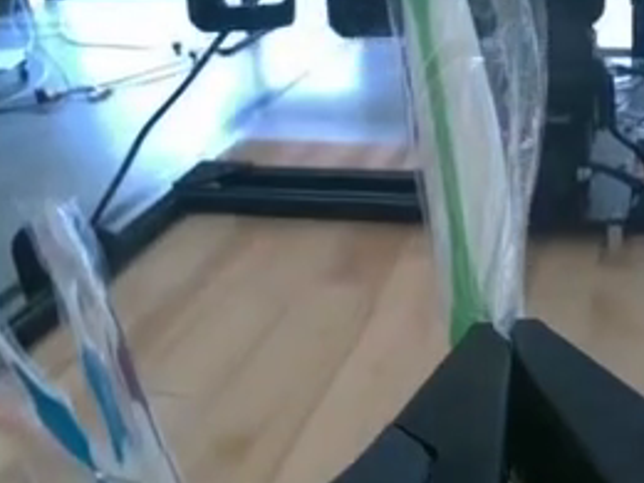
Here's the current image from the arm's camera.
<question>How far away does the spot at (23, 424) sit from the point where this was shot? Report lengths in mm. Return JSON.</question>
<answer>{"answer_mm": 392}</answer>
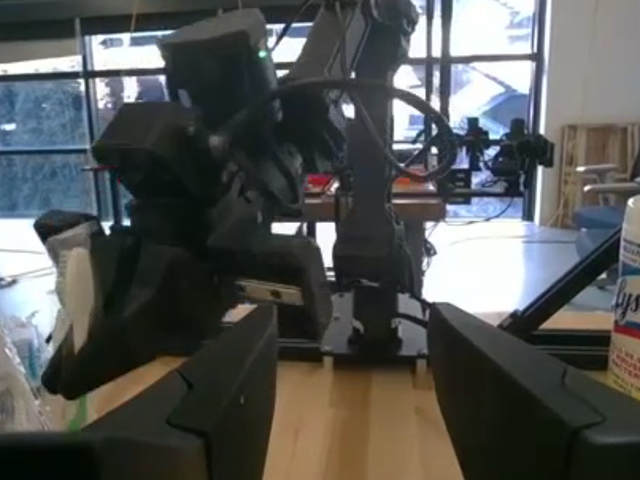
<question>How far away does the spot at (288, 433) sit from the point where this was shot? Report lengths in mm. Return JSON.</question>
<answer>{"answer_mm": 485}</answer>
